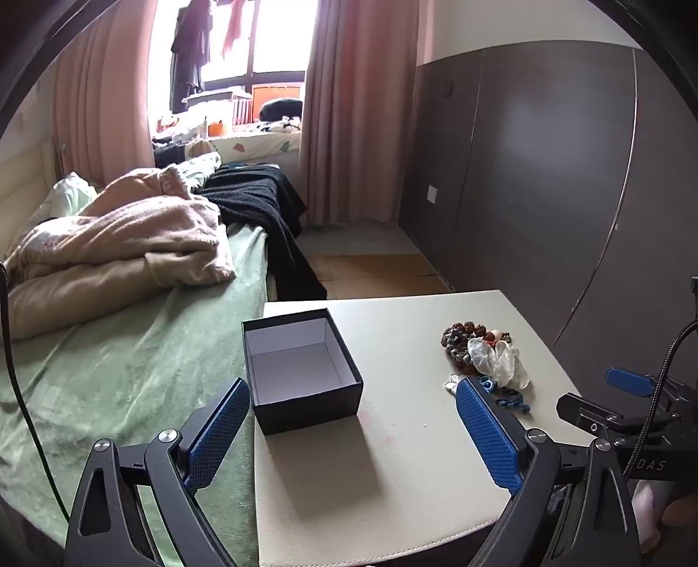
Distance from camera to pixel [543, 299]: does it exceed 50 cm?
yep

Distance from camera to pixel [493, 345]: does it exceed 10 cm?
yep

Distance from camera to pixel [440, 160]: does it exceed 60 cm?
yep

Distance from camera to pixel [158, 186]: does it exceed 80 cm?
nope

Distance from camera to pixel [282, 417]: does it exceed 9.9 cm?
yep

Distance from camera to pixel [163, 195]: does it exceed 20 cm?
yep

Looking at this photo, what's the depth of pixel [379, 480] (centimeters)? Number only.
21.1

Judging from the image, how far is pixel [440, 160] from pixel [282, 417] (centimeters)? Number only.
139.1

